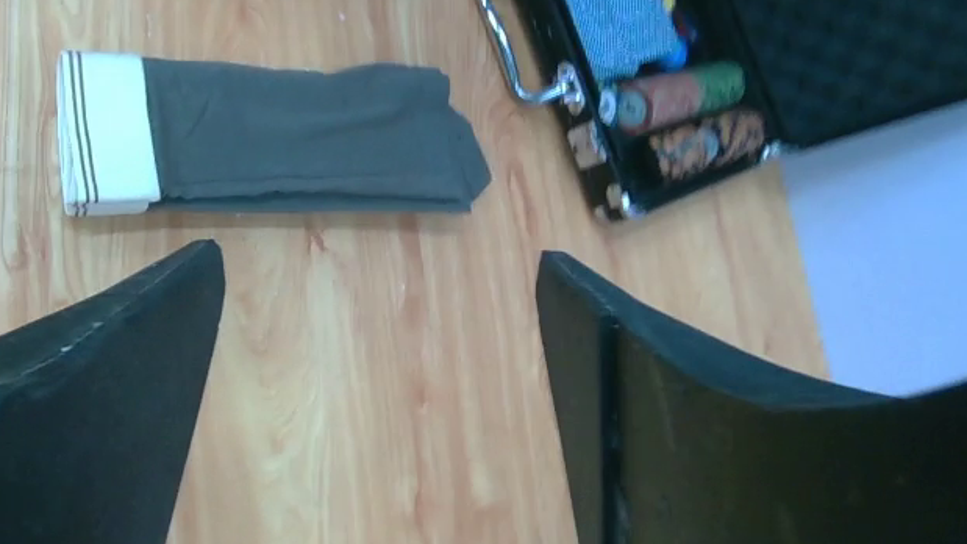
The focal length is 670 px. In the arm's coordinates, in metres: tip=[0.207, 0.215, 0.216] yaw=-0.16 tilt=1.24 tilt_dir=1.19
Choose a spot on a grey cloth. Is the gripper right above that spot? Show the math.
Grey cloth: at (280, 139)
Spot straight below the gripper: (166, 329)
Offset right in the image ≈ 0.044 m
Offset up in the image ≈ 0.097 m
Image right, in the arm's axes = (cos(yaw), sin(yaw)) = (cos(-0.16), sin(-0.16)) = (0.987, -0.159)
Image up, in the arm's axes = (-sin(yaw), cos(yaw)) = (0.159, 0.987)
Move = offset right × image right + offset up × image up = 0.044 × (0.987, -0.159) + 0.097 × (0.159, 0.987) = (0.059, 0.089) m
Goal = tip + move = (0.207, 0.215) + (0.059, 0.089) = (0.266, 0.304) m
Distance to move = √(0.059² + 0.089²) = 0.107 m
Lined up (within 0.02 m)? 0.107 ≥ 0.02, so no
